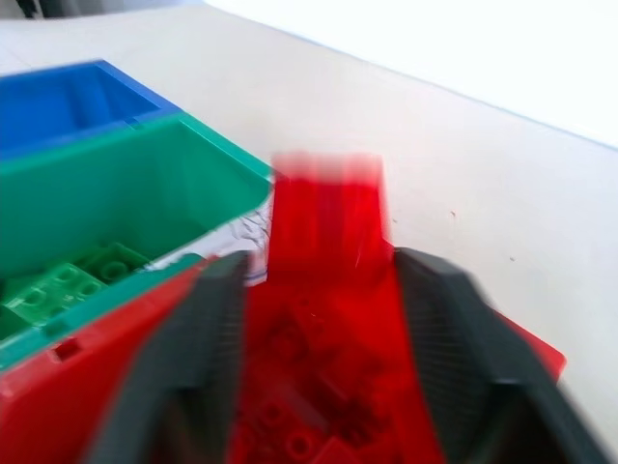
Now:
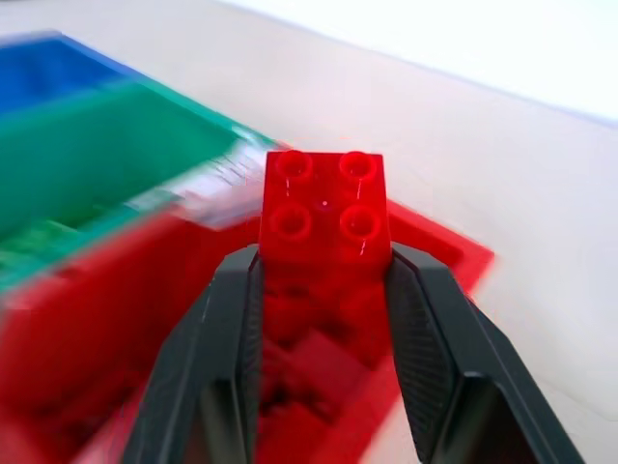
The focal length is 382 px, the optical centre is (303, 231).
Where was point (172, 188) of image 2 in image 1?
[196, 249]
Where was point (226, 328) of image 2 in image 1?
on the gripper
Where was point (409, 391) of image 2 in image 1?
on the gripper
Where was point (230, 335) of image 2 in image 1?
on the gripper
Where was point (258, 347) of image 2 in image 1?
on the gripper
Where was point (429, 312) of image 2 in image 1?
on the gripper
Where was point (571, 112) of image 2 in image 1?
out of view
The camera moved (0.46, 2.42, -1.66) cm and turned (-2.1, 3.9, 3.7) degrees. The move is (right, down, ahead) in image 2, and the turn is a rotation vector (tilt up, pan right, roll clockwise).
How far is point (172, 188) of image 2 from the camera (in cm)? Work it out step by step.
In image 1: (196, 249)
Lens distortion: small
With the camera's turn undone = (196, 249) rotated by (2.1, -3.9, -3.7) degrees = (169, 243)
Disparity in y = 243 - 188 = 55 px
Pixels from centre = 243 - 231 = 12 px
Depth = (focal length · move down - pixels from centre · move ahead) / disparity = (382 · 2.42 - 12 · (-1.66)) / 55 = (924.44 - (-19.92)) / 55 = 944.36 / 55 = 17.2 cm
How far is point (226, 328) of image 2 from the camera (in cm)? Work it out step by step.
In image 1: it moves with the camera, so can't triangulate
Estimated depth ≈ 6.3 cm
